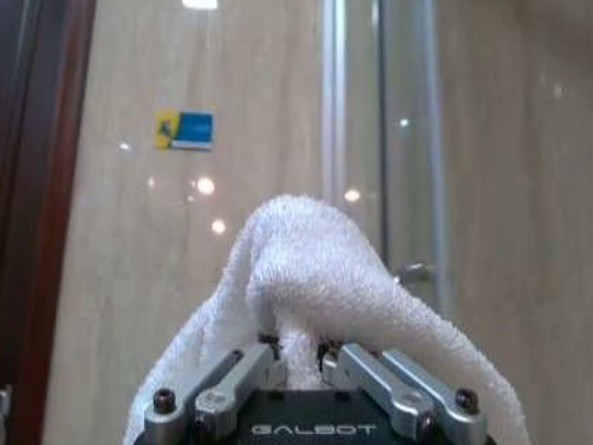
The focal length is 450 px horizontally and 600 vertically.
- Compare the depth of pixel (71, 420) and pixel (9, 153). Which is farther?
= pixel (9, 153)
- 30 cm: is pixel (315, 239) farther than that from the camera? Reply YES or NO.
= NO.
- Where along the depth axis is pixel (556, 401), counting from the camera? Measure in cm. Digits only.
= 90.1
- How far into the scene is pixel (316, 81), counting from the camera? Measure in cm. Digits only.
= 102.0
